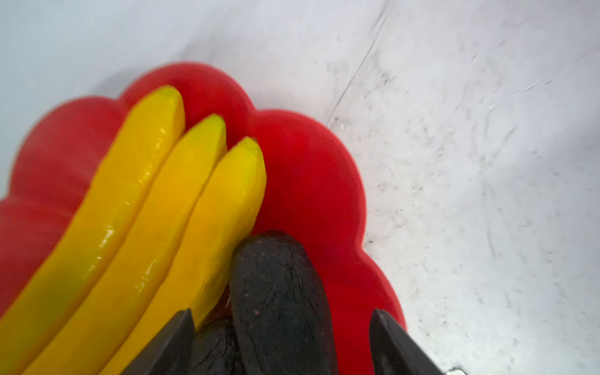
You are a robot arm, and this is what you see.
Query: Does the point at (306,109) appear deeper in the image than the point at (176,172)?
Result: yes
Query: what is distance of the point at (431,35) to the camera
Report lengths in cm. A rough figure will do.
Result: 19
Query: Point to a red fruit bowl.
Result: (312,176)
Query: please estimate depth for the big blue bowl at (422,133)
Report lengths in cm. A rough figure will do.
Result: not in this picture
